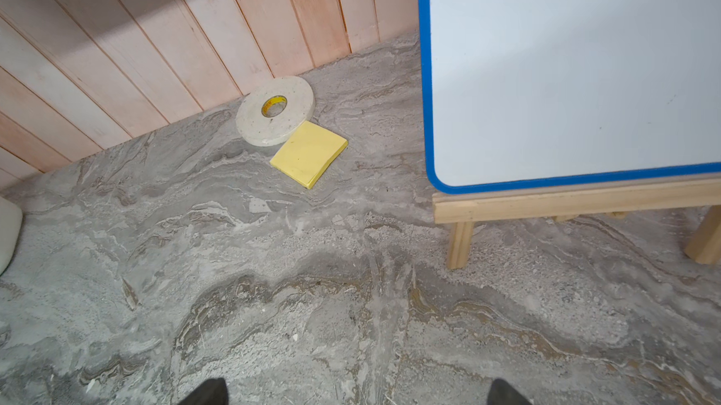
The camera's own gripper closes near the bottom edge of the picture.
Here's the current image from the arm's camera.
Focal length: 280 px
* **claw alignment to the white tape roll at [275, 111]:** left 13.0 cm and up 5.5 cm
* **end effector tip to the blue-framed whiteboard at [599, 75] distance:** 18.9 cm
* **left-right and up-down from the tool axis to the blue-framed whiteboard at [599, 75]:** right 12.7 cm and up 9.2 cm
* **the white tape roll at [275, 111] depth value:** 43.3 cm
